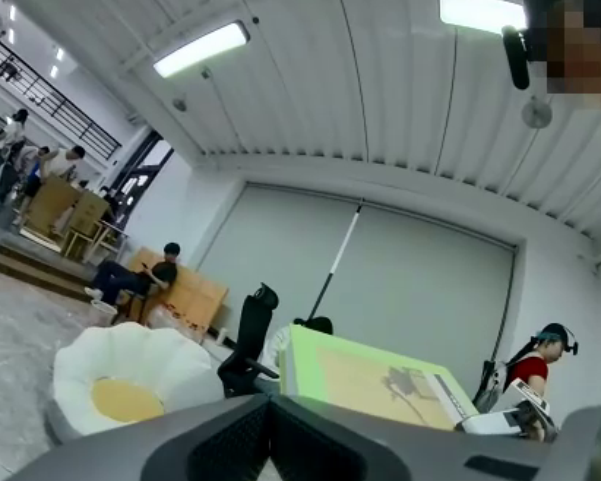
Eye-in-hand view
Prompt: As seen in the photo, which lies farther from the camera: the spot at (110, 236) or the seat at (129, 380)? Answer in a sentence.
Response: Of the spot at (110, 236) and the seat at (129, 380), the more distant from the viewpoint is the spot at (110, 236).

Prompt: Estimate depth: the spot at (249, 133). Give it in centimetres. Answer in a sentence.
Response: The camera sees the spot at (249, 133) at a depth of 270.8 centimetres.

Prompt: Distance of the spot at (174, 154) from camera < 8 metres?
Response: yes

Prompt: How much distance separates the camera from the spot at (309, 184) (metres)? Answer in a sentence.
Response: From the viewpoint of this photo, the spot at (309, 184) is 2.634 metres away.

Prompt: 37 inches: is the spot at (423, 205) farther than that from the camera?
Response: yes

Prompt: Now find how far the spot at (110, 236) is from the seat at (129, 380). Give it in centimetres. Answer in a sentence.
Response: The segment joining the seat at (129, 380) and the spot at (110, 236) has a length of 285.5 centimetres.

